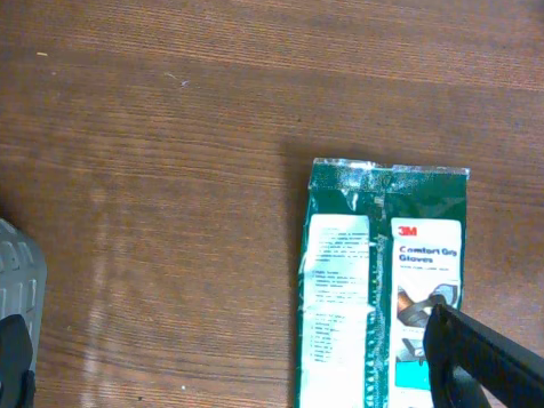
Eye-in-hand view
<question>How far off is the packet from whoever took this picture?
A) 11.7 inches
B) 16.4 inches
C) 32.5 inches
D) 23.1 inches</question>
<answer>A</answer>
<question>How far apart sideways are the gripper tips and the packet, and in what direction?
A) 5.2 inches right
B) 5.2 inches left</question>
<answer>A</answer>
